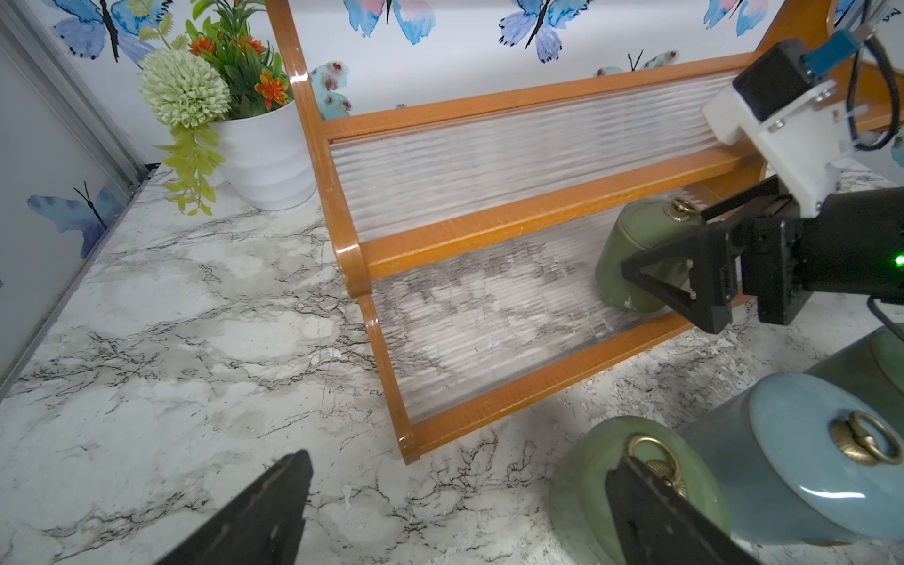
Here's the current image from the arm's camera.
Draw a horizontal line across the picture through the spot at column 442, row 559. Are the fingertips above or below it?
Above.
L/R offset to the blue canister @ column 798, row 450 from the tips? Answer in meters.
0.179 m right.
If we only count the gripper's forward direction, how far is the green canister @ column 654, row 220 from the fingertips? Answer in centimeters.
18.9 cm.
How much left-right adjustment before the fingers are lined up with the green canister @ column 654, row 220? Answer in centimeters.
16.0 cm right.
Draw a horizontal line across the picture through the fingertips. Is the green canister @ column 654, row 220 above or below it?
Above.
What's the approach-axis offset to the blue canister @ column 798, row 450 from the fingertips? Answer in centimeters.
4.9 cm.
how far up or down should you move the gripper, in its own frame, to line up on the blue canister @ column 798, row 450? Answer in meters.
0.057 m down.
